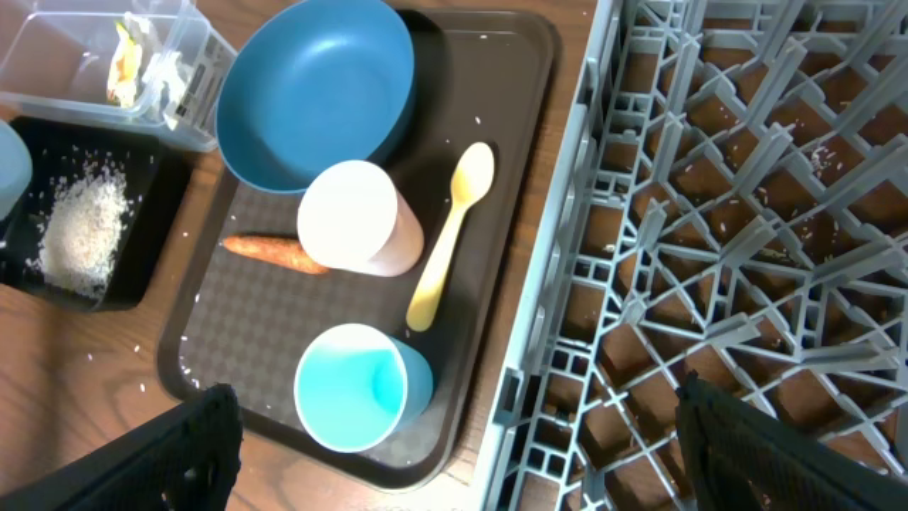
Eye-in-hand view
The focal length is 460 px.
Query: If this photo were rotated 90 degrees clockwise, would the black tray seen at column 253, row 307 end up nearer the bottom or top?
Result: Top.
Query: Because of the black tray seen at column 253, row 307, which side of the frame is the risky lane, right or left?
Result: Left.
